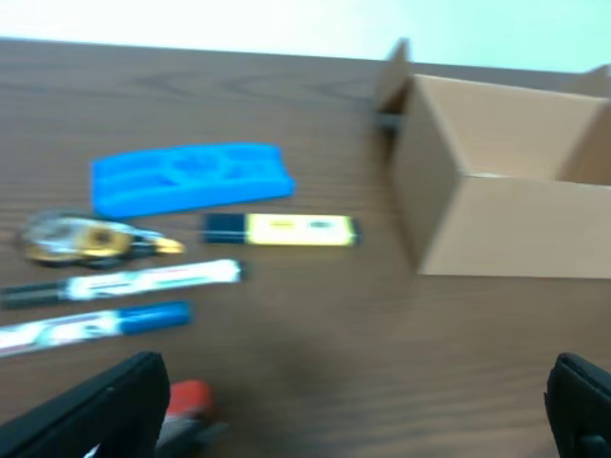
Measured from the fingertips, the box at (545, 190) is 21.2 cm away.
